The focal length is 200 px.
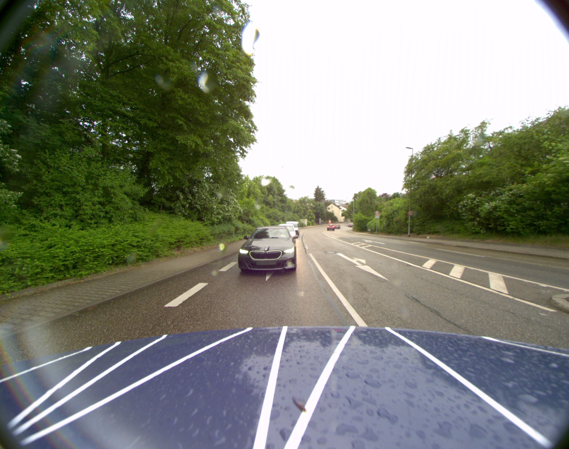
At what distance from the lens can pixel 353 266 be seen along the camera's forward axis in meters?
7.66

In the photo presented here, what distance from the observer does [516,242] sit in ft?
41.6

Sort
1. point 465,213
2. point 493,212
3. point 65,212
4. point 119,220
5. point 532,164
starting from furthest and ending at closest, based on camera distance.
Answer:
point 465,213 > point 493,212 > point 532,164 > point 119,220 > point 65,212

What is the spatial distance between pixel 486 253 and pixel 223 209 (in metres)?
16.5

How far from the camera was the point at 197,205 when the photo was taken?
40.3 ft

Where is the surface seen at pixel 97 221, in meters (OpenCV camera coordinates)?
(-6.00, -0.17, 6.38)

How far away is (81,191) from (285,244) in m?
6.85

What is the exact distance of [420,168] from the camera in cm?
1990

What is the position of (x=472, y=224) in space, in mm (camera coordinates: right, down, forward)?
(14408, -183, 15387)

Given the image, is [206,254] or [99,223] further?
[206,254]

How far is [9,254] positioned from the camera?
13.6 ft

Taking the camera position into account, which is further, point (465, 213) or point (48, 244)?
point (465, 213)

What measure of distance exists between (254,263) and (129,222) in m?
5.71

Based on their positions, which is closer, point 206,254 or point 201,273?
point 201,273

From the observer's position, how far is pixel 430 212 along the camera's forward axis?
21.0m

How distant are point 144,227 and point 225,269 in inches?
147

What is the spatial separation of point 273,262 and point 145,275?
4.11m

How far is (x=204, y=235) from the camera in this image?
36.4 ft

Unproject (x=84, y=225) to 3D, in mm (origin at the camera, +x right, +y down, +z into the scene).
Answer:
(-6018, -47, 5968)

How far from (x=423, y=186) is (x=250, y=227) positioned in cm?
1667

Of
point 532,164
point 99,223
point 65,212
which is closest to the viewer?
point 65,212

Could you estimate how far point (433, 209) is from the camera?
20.4 m

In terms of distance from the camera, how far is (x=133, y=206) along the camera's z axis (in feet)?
26.8
